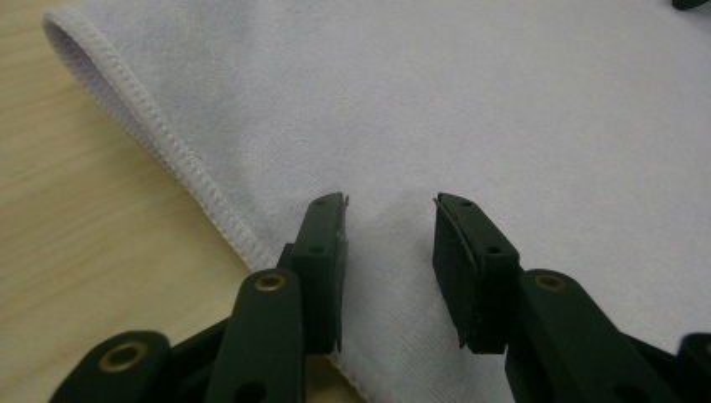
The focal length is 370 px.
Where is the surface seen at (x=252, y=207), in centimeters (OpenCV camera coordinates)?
(-2.9, 0.2, 10.2)

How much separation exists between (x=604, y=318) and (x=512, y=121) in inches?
4.82

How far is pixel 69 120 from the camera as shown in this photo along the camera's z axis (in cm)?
12.7

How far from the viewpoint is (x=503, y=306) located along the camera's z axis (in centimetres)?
7.5

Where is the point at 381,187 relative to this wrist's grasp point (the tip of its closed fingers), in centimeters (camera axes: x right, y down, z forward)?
(-0.1, -1.2, 0.8)

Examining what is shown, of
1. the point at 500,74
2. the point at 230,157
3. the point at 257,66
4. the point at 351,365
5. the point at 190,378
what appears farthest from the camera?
the point at 500,74

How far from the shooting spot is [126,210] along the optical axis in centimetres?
11.5

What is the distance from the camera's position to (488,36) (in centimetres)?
19.0

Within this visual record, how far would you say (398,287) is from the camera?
9.8cm

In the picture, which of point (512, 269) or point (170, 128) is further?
point (170, 128)

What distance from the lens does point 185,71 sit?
120mm

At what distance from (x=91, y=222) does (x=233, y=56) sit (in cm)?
7.5

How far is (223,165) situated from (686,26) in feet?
0.992

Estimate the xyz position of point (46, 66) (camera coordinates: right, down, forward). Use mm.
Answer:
(-117, -51, 136)

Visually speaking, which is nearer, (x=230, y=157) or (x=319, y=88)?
(x=230, y=157)

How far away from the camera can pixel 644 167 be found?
0.557 feet

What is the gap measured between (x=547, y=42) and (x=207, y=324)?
0.704ft

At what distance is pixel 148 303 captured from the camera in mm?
103

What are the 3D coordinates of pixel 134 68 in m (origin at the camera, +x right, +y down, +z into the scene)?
(-0.065, -0.040, 0.107)

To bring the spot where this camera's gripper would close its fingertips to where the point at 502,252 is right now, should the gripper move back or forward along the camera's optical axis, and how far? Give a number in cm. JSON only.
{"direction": "back", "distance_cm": 3.9}

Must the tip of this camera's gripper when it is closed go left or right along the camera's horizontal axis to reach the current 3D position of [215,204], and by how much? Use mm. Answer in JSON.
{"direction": "left", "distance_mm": 46}

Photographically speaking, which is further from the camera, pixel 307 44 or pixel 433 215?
pixel 307 44

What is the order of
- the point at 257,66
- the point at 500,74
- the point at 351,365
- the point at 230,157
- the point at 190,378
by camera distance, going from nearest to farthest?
the point at 190,378, the point at 351,365, the point at 230,157, the point at 257,66, the point at 500,74

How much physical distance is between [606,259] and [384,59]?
120 mm

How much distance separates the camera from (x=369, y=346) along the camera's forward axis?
0.295ft

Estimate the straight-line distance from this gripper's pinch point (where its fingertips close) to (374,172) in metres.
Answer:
0.021

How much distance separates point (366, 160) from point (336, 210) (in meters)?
0.039
